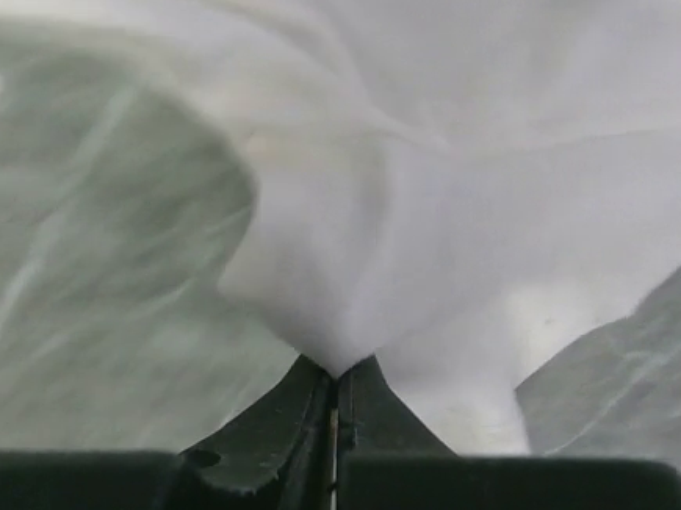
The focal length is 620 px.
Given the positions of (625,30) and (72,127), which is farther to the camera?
(625,30)

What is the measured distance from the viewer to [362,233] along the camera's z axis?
18.6 centimetres

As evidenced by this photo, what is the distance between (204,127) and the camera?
0.153 meters

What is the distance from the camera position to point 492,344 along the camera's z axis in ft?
0.745

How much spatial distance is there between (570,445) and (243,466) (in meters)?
0.236

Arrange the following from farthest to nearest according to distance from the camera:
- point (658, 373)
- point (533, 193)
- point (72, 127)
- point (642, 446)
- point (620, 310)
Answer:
point (642, 446), point (658, 373), point (620, 310), point (533, 193), point (72, 127)

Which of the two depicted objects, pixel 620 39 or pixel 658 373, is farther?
pixel 658 373

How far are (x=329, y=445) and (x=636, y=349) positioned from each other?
8.18 inches

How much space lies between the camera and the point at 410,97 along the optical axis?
171 mm

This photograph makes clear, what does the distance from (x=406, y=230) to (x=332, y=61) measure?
0.190 feet

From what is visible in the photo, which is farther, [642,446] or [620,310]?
[642,446]

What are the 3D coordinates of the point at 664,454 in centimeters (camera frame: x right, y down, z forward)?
(16.2, 10.0, 29.6)

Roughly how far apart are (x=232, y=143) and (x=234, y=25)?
28mm

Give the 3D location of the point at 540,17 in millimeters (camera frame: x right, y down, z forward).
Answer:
(55, -65, 167)

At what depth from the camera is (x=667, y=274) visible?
231 millimetres

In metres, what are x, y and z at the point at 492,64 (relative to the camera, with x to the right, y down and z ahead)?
(0.043, -0.053, 0.172)

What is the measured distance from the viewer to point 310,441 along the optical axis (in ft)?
0.273

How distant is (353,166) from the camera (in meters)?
0.176

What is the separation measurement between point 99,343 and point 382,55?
111 mm

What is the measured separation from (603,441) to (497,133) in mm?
168

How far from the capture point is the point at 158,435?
199 mm

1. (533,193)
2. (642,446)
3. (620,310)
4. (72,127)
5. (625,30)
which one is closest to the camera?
(72,127)

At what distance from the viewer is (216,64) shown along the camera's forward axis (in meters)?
0.148
